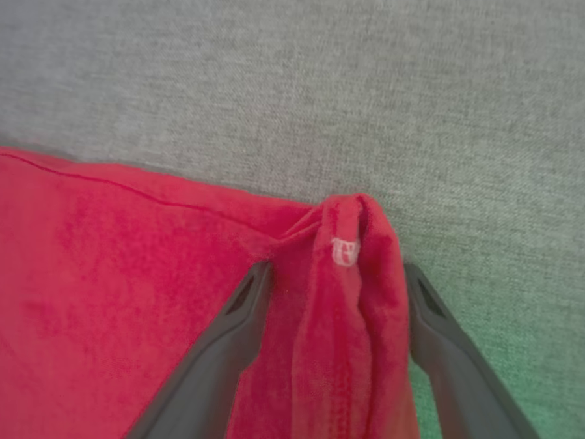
3D dist the point at [171, 362] to the small white tag seen at [344, 251] = 6.4 centimeters
depth to the point at [395, 70] = 10.5 centimeters
closest between the small white tag seen at [344, 251] and the point at [64, 307] = the small white tag seen at [344, 251]
the point at [537, 350] observed depth = 8.5 centimeters
distance from the point at [64, 307] to the point at [187, 346] = 4.4 centimeters
